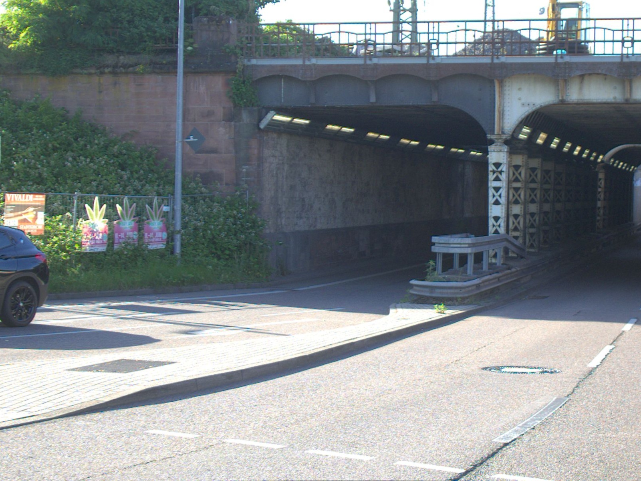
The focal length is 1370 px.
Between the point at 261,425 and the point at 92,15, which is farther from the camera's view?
the point at 92,15

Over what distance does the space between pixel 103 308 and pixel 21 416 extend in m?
14.3

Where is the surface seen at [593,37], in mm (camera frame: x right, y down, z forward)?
(7834, -5802, 39260)

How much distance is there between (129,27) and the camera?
36.1 m

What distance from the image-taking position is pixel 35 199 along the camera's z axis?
89.4 ft

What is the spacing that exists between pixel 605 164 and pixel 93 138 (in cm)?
3095

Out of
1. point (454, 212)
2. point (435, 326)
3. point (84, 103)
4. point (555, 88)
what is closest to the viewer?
point (435, 326)

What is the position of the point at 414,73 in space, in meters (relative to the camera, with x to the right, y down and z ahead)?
(2.34, -4.14, 34.11)

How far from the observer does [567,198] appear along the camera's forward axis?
4701 cm

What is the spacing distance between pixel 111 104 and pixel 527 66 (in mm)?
10951

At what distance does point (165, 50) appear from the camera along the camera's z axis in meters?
35.7

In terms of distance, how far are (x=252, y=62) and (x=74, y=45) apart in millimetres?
4958

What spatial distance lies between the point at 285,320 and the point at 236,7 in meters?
15.2

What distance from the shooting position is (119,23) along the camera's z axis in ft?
118

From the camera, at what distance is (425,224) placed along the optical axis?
52718 millimetres

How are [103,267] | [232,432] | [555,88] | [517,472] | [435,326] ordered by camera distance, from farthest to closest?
[555,88] → [103,267] → [435,326] → [232,432] → [517,472]

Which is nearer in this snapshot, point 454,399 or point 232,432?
point 232,432

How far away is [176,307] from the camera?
1006 inches

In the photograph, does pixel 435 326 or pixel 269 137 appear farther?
pixel 269 137

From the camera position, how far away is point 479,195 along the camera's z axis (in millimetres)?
64731

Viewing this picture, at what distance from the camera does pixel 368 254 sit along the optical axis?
44459mm

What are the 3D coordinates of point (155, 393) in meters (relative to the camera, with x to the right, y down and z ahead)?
(-1.39, 1.28, 11.60)

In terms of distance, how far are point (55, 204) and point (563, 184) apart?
67.6 feet
